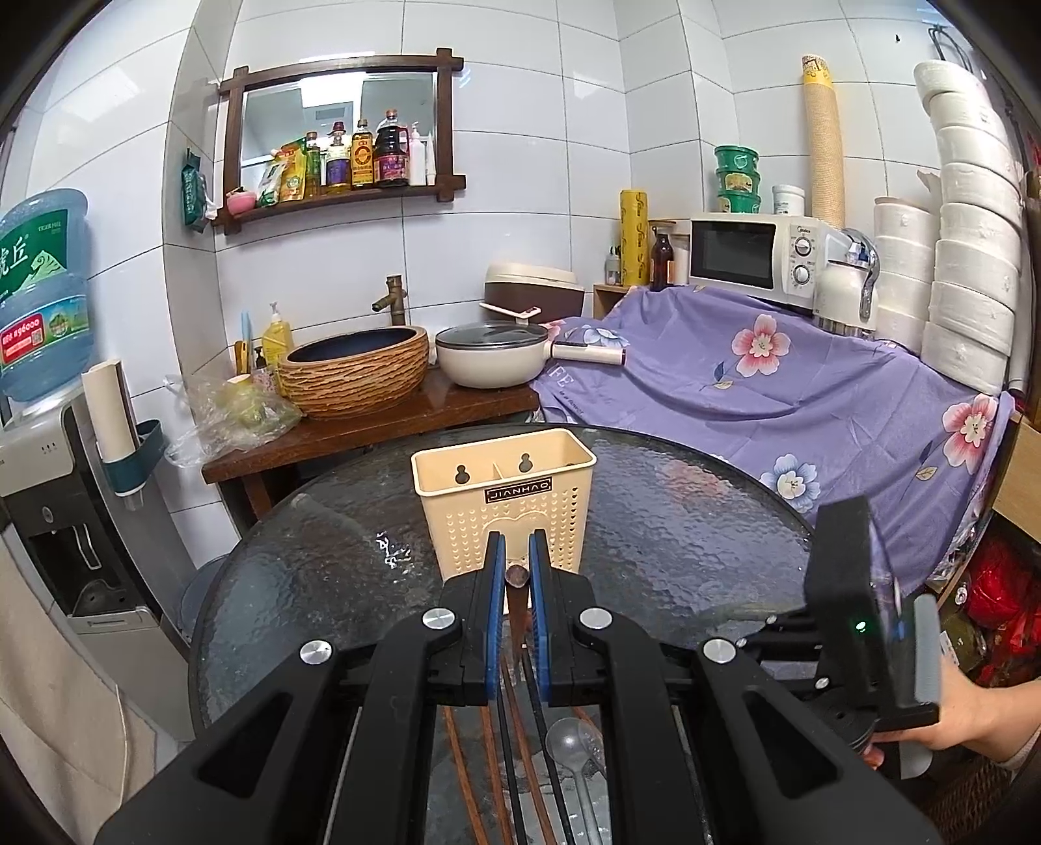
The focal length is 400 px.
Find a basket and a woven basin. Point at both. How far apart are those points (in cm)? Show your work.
Basket: at (514, 485), depth ~ 29.9 cm
Woven basin: at (363, 371), depth ~ 77.1 cm
Difference across the image ~ 36.3 cm
Depth difference = 77.1 - 29.9 = 47.2 cm
Total distance = sqrt(difference across the image**2 + depth difference**2) = sqrt(36.3**2 + 47.2**2) = 59.5 cm
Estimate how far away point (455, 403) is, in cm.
88.8
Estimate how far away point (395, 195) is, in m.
0.969
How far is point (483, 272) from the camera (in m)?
1.226
